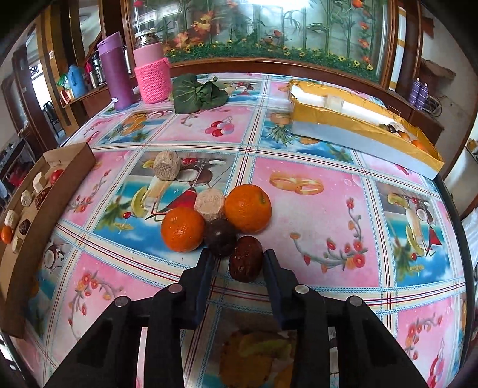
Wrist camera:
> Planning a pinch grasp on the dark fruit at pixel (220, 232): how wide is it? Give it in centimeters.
2.2 centimeters
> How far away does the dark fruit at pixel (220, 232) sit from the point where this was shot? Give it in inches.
4.6 inches
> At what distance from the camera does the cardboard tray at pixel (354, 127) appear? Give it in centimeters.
17.9 centimeters
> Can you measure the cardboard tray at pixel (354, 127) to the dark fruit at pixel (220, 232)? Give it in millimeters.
205 millimeters
